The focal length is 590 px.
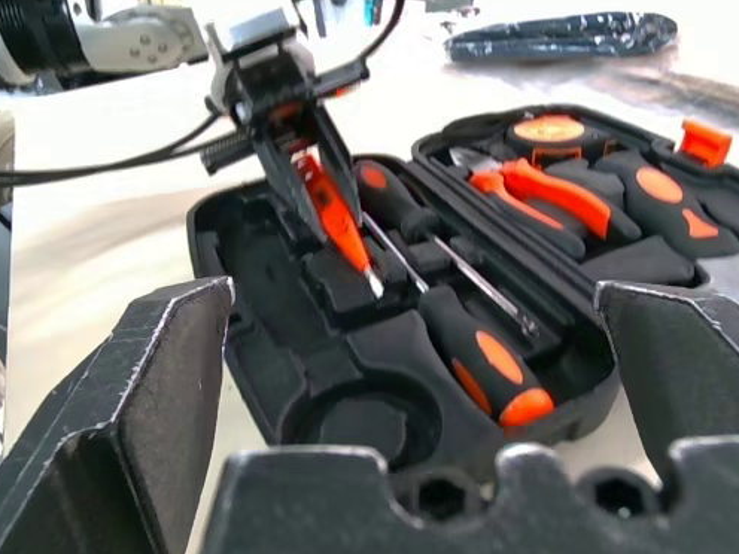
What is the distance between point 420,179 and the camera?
13.90 inches

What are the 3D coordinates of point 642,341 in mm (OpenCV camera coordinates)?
(42, 10, 88)

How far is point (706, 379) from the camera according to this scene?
71 mm

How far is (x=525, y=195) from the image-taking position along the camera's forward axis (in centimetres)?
34.6

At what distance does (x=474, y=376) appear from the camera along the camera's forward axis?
227 mm

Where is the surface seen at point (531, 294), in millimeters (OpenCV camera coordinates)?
(73, 8, 264)

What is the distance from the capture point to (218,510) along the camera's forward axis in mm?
48

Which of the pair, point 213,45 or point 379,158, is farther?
point 379,158

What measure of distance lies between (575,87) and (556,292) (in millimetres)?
353

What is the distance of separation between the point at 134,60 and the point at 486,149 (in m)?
0.23

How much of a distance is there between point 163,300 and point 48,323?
0.919 ft

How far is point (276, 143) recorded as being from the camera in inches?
12.11

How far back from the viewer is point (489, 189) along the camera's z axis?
0.34 metres

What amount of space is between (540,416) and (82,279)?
0.28 meters

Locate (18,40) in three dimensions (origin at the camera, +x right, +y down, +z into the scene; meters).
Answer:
(-0.195, -0.131, 0.326)

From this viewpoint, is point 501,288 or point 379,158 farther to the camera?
point 379,158

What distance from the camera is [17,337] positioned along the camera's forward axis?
1.015ft

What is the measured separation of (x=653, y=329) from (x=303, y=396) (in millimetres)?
160

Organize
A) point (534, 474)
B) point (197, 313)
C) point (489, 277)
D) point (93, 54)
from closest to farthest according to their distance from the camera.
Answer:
point (534, 474) < point (197, 313) < point (489, 277) < point (93, 54)

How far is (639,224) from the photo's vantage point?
0.985 feet

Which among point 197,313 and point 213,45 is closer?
point 197,313

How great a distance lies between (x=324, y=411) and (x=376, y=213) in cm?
14.6

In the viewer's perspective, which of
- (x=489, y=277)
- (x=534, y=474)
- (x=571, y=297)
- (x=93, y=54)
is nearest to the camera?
(x=534, y=474)
